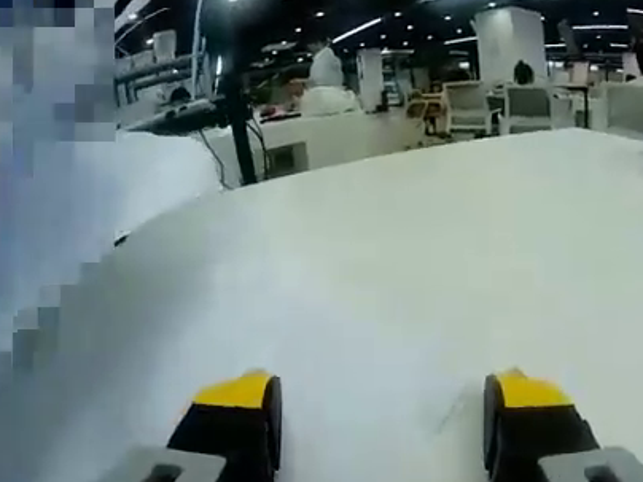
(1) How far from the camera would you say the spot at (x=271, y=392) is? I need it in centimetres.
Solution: Approximately 10.0 centimetres.
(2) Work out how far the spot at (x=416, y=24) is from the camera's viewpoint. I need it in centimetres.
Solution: 433.6 centimetres or so.
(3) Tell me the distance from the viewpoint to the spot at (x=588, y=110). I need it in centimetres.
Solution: About 230.0 centimetres from the camera.
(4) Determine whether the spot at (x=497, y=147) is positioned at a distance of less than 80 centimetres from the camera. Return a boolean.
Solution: true
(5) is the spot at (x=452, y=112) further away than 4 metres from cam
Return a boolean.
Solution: false
